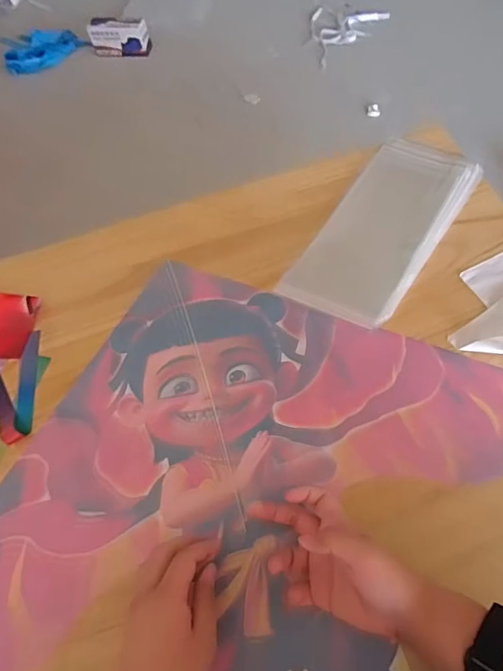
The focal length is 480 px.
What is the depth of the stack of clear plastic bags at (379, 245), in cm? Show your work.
Edges: (434, 149), (326, 313)
True span ≈ 28.3 cm
Span in pixels = √((434 - 326)² + (313 - 149)²) = 196 px
Depth = focal length × true span / span in pixels = 480 × 28.3 / 196 = 69.3 cm
